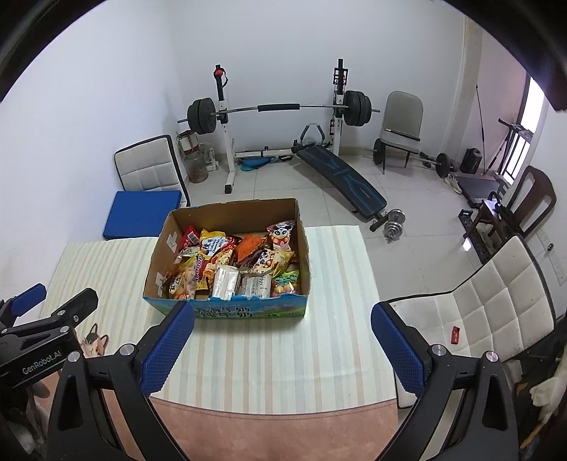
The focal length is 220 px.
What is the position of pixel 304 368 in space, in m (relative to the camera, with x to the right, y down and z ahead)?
(0.049, 0.257, 0.386)

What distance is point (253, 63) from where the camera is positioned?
56.85 inches

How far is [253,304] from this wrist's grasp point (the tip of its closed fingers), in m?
0.278

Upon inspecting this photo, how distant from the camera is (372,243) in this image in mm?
1501

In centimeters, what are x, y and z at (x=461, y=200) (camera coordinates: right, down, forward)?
(203.3, -45.3, 180.2)

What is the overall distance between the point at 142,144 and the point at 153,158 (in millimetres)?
107

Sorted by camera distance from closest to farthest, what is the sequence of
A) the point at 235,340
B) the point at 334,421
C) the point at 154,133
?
the point at 334,421 → the point at 235,340 → the point at 154,133

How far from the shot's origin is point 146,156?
0.986m

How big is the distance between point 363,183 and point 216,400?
1793 mm

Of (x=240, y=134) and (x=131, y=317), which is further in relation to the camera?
(x=240, y=134)

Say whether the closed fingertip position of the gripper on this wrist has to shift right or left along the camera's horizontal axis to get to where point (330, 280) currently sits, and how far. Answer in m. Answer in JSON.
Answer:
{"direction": "right", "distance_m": 0.120}

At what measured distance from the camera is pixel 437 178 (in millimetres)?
2041

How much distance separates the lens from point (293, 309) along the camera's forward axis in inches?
16.38

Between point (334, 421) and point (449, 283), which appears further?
point (449, 283)

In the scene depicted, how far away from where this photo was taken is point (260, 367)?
1.280ft

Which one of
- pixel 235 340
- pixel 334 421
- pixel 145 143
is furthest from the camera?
pixel 145 143

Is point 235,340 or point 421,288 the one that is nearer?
point 235,340

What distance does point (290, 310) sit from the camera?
0.423 m

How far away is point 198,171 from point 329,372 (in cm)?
211.6

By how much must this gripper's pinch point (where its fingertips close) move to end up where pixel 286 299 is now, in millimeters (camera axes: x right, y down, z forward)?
(10, 67, 247)

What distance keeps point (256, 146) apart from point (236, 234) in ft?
6.115

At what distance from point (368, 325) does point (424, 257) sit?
130.6 cm

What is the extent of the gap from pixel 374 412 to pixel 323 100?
2.200m

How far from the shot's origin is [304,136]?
2.063 m

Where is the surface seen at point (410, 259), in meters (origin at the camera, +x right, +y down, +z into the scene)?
(0.951, 0.133, 1.389)

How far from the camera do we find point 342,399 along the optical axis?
0.334 metres

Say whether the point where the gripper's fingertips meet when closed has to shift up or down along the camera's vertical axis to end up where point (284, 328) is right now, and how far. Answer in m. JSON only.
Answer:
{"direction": "down", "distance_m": 0.151}
